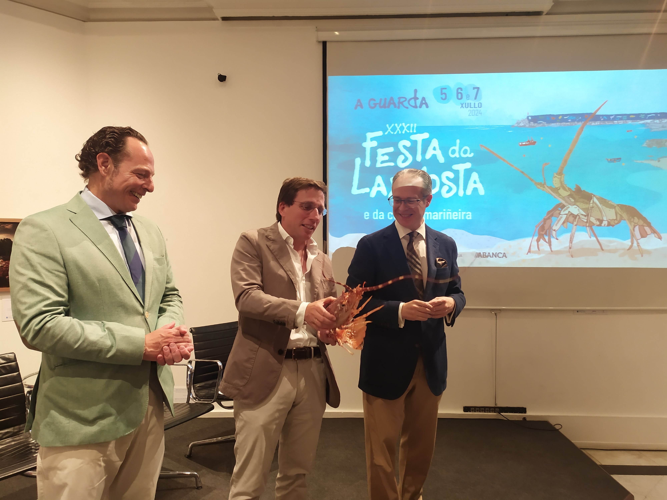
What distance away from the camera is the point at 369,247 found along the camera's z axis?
2.23m

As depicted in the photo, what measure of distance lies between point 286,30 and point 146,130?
1651mm

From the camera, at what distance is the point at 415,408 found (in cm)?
220

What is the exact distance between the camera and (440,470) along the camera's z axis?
2.96 metres

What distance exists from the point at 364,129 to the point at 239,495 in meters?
3.09

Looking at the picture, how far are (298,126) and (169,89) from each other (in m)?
1.30

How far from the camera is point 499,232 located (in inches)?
147

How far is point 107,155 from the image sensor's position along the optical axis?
1.46m

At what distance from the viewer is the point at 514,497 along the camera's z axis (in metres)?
2.63

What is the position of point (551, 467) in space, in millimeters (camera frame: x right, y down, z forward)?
(1602, 1599, 3002)

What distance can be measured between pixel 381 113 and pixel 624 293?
8.99ft

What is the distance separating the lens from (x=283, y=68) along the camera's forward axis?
12.9ft

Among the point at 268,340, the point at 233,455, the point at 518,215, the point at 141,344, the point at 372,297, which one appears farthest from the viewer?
the point at 518,215

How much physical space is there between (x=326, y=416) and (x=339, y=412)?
0.13m

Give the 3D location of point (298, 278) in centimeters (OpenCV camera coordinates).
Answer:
(-17, 14, 193)

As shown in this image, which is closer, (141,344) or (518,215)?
(141,344)

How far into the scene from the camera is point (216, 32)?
3934mm

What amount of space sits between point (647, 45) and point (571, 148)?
3.80 ft

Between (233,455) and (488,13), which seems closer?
(233,455)

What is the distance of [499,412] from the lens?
12.5ft

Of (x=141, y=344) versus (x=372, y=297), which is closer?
(x=141, y=344)

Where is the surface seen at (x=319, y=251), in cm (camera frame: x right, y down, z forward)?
(-7, 1, 208)

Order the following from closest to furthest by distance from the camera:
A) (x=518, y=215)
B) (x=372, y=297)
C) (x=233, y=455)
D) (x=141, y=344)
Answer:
(x=141, y=344) < (x=372, y=297) < (x=233, y=455) < (x=518, y=215)
